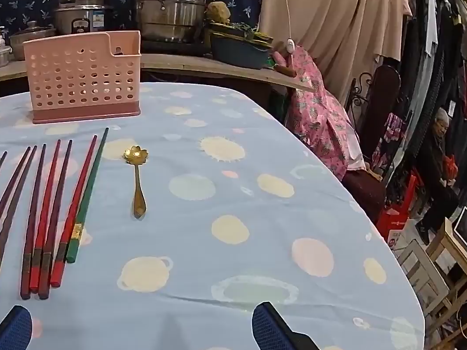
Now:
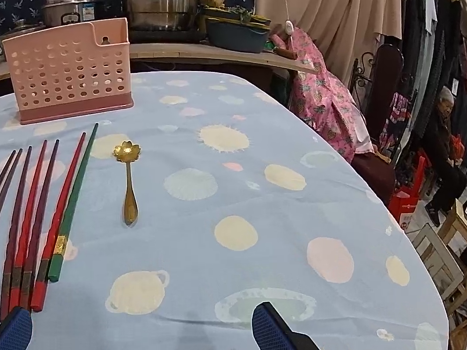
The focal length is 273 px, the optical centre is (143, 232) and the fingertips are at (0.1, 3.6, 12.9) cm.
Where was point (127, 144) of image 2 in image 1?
[136, 149]
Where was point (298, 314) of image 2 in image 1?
[282, 299]
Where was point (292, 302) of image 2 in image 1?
[277, 289]
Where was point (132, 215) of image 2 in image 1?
[141, 210]
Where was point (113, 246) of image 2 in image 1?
[124, 235]
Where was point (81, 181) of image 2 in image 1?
[94, 178]
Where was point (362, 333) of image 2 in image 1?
[340, 319]
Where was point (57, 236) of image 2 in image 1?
[74, 224]
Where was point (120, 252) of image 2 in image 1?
[130, 240]
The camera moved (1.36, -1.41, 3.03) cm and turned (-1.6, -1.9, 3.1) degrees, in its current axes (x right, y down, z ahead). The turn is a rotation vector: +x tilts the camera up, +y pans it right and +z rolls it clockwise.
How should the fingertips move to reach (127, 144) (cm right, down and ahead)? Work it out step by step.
Same point in image 1: (136, 149)
Lens distortion: small
With the camera's turn undone = (136, 149) rotated by (1.6, 1.9, -3.1) degrees = (140, 141)
Shift in x = 140 − 127 = 13 px
Pixels from centre = 140 − 143 = -3 px
Depth = (focal length × move right − pixels from centre × move ahead) ÷ shift = (273 × 1.36 − (-3) × 3.03) ÷ 13 = (371.28 − (-9.09)) ÷ 13 = 380.37 ÷ 13 = 29.3 cm
Right of the camera ≈ -1.8 cm
Down from the camera ≈ -9.7 cm
From the fingertips = (right, down, depth) − fingertips = (-1.8, -9.7, 29.3) − (0.1, 3.6, 12.9) = (-1.9, -13.3, 16.4) cm
Would the fingertips close on that exact spot? no
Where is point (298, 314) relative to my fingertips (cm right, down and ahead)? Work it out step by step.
Same point in image 1: (282, 299)
Lens distortion: too large to triangulate
Depth by eye ≈ 15.5 cm
Right of the camera ≈ 10.4 cm
Down from the camera ≈ 5.5 cm
From the fingertips = (right, down, depth) − fingertips = (10.4, 5.5, 15.5) − (0.1, 3.6, 12.9) = (10.3, 1.9, 2.6) cm
Would the fingertips close on that exact spot? no
